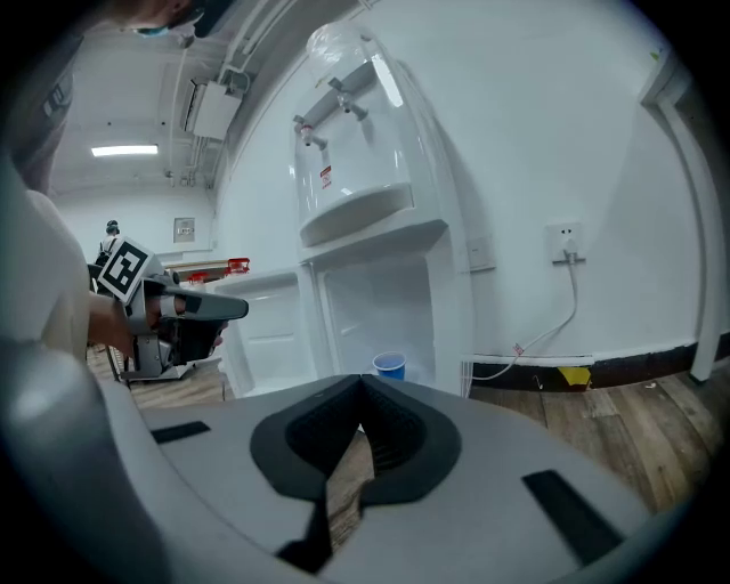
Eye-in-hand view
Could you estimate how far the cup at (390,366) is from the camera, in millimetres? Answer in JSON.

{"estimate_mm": 360}

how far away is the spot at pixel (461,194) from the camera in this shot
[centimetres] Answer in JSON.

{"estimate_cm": 37.6}

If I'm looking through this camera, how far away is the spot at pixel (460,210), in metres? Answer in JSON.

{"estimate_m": 0.384}

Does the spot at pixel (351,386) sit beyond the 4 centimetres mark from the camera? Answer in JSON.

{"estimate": true}

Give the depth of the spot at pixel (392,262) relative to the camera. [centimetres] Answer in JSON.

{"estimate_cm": 26.5}

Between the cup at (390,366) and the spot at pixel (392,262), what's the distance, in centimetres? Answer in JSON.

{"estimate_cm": 23.4}

